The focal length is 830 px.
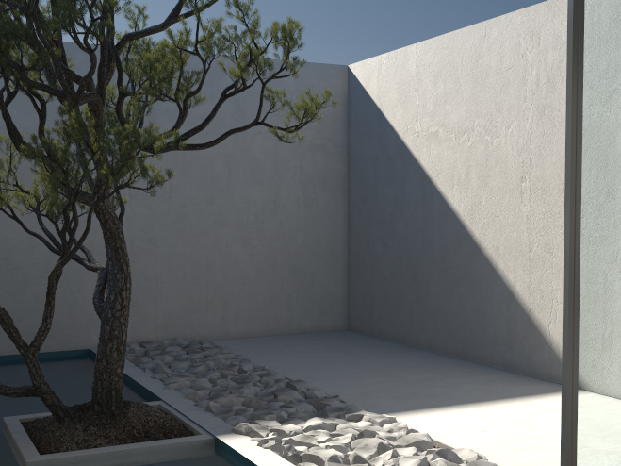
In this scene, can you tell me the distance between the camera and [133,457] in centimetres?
434

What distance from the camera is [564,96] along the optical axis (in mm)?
5939

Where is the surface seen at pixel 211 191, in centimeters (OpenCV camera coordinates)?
(-96, -40, 807)

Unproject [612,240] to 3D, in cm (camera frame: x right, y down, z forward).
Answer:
(88, 2, 243)

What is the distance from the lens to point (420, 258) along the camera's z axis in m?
7.56

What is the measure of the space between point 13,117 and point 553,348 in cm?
486

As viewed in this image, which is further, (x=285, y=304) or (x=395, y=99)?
(x=285, y=304)

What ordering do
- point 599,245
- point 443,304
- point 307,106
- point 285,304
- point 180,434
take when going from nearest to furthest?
point 599,245, point 307,106, point 180,434, point 443,304, point 285,304

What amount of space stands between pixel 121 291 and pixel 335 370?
2348mm

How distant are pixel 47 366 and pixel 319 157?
340 centimetres

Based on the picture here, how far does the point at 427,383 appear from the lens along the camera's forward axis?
19.7ft

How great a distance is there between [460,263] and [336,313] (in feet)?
6.68

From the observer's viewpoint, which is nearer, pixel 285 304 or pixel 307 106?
pixel 307 106

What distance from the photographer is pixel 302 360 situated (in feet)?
22.8

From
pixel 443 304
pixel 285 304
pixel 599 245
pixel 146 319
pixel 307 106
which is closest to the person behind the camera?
pixel 599 245

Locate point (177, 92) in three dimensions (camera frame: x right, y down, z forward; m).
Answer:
(-0.65, -0.68, 4.07)

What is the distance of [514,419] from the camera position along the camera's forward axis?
497 cm

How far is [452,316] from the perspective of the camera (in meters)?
7.13

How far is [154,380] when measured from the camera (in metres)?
6.12

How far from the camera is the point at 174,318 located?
792 cm

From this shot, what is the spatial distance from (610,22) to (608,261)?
0.68m

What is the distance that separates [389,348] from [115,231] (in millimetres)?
3507

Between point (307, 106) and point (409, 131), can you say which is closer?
point (307, 106)
